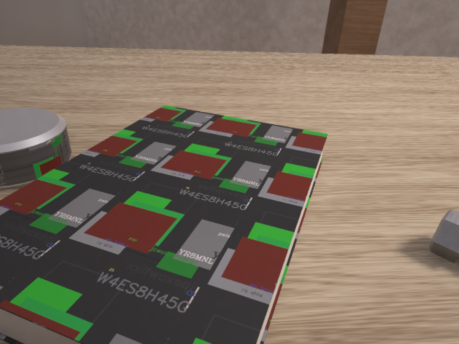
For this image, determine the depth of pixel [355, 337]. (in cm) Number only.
16
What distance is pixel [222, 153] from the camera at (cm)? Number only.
26
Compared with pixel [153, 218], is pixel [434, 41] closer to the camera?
no
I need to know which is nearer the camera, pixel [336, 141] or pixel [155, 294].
pixel [155, 294]
